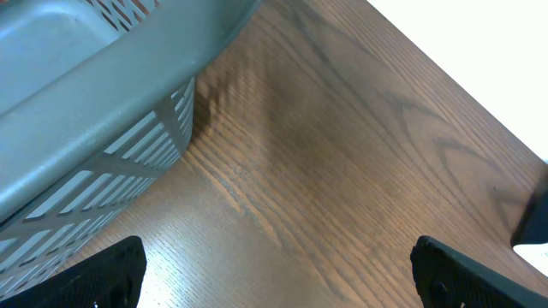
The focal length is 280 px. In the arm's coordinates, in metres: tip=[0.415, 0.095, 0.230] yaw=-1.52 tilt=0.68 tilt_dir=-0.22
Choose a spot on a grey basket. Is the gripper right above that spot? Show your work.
Grey basket: pixel (98, 73)
Spot straight below the gripper: (232, 222)
Error right in the image ≈ -0.055 m
Error up in the image ≈ 0.054 m
Image right, in the arm's axes = (cos(yaw), sin(yaw)) = (cos(-1.52), sin(-1.52)) = (0.051, -0.999)
Image up, in the arm's axes = (-sin(yaw), cos(yaw)) = (0.999, 0.051)
Move = error right * image right + error up * image up = -0.055 * (0.051, -0.999) + 0.054 * (0.999, 0.051) = (0.051, 0.058) m
New position = tip + move = (0.415, 0.095) + (0.051, 0.058) = (0.466, 0.153) m
Distance to move = sqrt(0.051^2 + 0.058^2) = 0.077 m
Lined up (within 0.02 m)? 0.077 >= 0.02, so no
